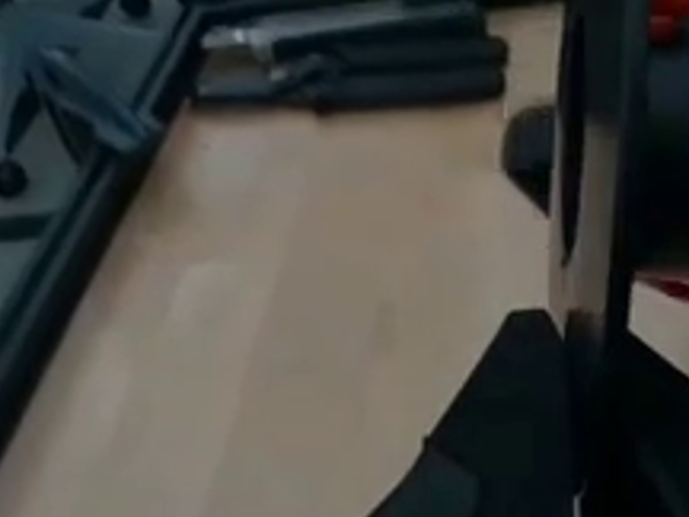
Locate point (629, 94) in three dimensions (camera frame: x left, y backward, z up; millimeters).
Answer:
(-23, -81, 13)

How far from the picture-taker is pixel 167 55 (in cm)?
55.0

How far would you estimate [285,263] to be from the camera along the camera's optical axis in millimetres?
433

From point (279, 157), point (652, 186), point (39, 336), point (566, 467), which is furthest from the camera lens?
point (279, 157)

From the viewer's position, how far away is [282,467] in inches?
13.99

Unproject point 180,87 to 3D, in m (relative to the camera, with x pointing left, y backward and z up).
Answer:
(0.082, -0.540, 0.088)

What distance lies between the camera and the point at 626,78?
0.268 ft

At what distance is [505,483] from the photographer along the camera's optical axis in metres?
0.069

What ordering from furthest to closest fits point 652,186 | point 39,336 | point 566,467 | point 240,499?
point 39,336 → point 240,499 → point 652,186 → point 566,467

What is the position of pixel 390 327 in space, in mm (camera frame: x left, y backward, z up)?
(-19, -390, -25)

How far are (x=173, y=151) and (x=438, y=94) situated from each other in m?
0.133

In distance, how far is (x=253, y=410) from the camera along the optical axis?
1.238 feet

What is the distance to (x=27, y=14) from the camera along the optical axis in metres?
2.092

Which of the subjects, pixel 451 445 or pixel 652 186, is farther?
pixel 652 186

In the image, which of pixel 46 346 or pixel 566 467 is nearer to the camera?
pixel 566 467

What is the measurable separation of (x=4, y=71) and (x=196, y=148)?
5.482 feet

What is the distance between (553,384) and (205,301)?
35.0cm

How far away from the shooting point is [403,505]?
0.222ft

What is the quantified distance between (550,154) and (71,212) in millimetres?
283

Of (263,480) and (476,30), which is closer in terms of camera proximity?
(263,480)

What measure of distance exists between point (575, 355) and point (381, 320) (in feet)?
0.987

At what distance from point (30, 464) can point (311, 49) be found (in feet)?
0.821

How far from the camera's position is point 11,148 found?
2.057m
